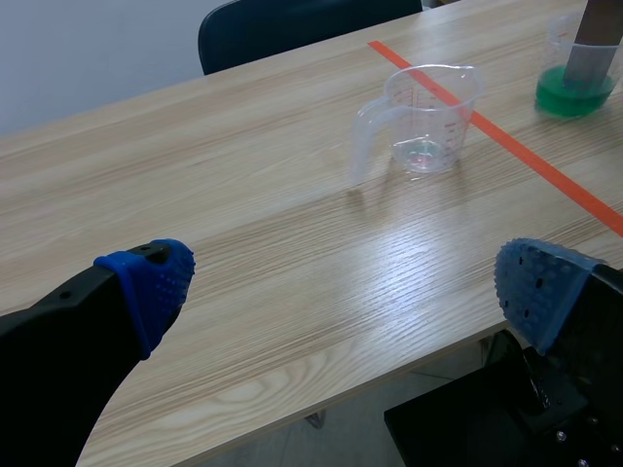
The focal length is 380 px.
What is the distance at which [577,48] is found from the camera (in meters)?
0.395

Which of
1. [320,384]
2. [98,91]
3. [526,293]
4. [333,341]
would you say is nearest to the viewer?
[526,293]

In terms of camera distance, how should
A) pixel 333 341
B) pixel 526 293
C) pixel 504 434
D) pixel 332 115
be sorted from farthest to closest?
pixel 332 115 → pixel 504 434 → pixel 333 341 → pixel 526 293

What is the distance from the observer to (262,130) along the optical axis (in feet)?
1.699

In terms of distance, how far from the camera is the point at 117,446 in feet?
0.886

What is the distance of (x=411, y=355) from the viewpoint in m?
0.285

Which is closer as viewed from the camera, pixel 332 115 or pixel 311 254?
pixel 311 254

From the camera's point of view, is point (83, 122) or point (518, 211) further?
point (83, 122)

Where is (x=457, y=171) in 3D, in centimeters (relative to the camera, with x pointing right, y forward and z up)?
(15.4, 41.3, 7.5)

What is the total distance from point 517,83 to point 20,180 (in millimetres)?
689

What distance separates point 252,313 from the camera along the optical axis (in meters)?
0.329

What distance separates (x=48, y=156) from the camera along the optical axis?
551 millimetres

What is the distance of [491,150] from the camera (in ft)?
1.405

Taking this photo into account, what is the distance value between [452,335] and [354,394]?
0.087 metres

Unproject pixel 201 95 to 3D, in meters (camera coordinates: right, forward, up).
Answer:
(-0.183, 0.612, 0.234)

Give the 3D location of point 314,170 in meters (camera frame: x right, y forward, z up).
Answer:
(0.000, 0.446, 0.082)

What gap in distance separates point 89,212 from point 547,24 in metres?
0.743

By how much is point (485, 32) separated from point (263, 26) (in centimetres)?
38.3

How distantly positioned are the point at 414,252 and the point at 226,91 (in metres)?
0.428

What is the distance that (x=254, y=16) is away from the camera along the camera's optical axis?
680mm

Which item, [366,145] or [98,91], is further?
[98,91]

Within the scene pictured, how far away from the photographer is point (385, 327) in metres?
0.303

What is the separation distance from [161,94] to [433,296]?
1.831 feet
